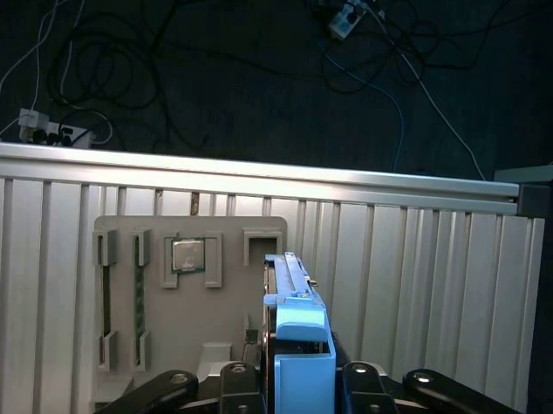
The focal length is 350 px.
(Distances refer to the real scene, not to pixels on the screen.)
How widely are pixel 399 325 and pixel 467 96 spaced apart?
3.789 feet

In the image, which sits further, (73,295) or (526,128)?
(526,128)

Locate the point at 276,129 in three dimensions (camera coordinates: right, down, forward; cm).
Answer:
(0.1, -27.1, 121.0)

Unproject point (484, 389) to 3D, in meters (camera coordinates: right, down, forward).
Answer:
(0.253, 0.222, 0.413)

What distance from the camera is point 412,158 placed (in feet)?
4.11

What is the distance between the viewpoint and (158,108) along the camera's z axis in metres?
1.18

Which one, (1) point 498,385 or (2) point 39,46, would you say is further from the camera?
(2) point 39,46

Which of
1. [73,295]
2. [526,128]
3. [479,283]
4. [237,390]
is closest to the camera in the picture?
[237,390]

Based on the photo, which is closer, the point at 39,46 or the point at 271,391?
the point at 271,391

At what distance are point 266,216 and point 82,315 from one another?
23.0 centimetres

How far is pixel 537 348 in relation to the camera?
1.34m

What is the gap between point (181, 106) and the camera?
118.3 centimetres

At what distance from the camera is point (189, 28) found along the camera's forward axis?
1174mm

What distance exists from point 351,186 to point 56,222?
0.33 m

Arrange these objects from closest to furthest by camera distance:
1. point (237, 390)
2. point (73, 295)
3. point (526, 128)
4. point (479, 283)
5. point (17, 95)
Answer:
point (237, 390)
point (73, 295)
point (479, 283)
point (17, 95)
point (526, 128)

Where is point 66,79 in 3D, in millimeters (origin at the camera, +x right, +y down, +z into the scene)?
(-709, -431, 1158)

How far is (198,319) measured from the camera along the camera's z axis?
14.79 inches

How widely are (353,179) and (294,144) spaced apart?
2.773ft

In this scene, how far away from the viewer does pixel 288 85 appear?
1209mm

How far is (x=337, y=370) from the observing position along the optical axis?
0.11 meters

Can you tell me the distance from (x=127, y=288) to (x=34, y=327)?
0.371 feet

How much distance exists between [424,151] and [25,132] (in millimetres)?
1361

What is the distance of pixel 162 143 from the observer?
118.2 centimetres
